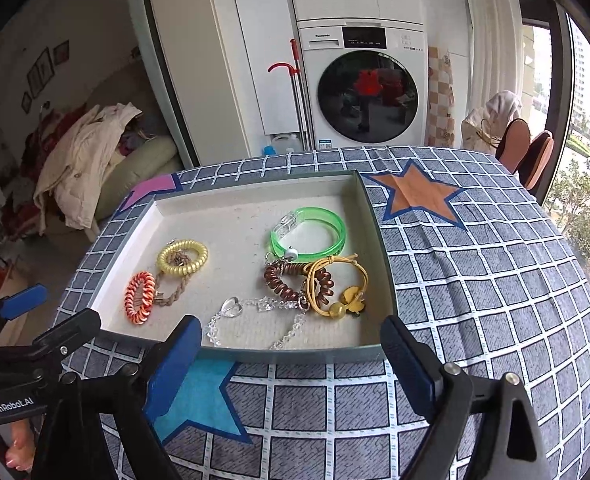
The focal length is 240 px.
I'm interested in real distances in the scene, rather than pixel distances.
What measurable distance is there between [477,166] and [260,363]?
44.4 cm

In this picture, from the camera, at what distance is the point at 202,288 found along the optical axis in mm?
223

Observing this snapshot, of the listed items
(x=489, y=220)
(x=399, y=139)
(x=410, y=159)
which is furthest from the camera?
(x=399, y=139)

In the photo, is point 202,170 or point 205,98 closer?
point 202,170

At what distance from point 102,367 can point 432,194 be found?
1.447 ft

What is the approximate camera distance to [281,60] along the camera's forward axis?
93.9 cm

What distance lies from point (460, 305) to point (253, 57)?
4.157ft

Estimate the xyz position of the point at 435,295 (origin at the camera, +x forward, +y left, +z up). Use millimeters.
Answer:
(184, -123, -47)

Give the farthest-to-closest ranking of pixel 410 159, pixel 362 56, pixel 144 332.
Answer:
pixel 362 56, pixel 410 159, pixel 144 332

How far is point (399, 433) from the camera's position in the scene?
0.370 feet

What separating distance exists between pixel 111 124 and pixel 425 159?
119.1 cm

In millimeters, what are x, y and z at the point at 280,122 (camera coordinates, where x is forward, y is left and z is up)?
(1195, 74, 627)

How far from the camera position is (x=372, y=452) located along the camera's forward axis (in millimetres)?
107

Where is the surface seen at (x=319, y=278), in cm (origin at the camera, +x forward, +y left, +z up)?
(19.1, -2.0, -3.0)

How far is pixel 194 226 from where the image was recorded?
0.298 meters

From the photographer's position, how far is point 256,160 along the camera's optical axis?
40.7 centimetres

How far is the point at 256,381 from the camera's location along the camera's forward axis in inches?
6.16

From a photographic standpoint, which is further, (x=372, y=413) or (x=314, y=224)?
(x=314, y=224)

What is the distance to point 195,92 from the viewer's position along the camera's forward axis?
80.9 cm

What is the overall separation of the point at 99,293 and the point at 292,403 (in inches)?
8.99

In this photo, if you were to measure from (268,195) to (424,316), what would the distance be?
0.739 ft

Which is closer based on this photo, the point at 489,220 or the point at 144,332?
the point at 144,332

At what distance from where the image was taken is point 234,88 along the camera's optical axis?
0.806 meters
